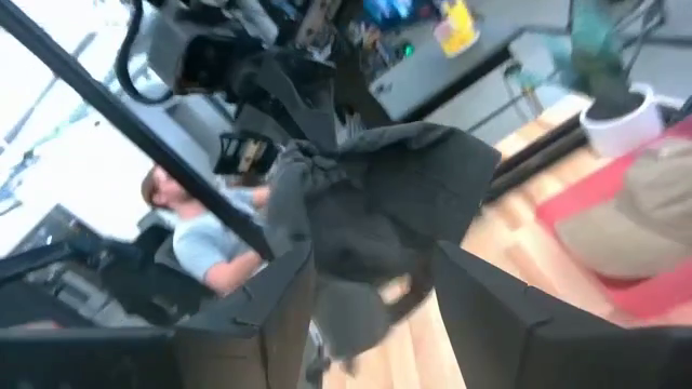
To line up with the hat @ <628, 237>, the gripper must shift right.
Only counting the approach direction, the hat @ <628, 237> is forward of the fingertip plane by 27 cm.
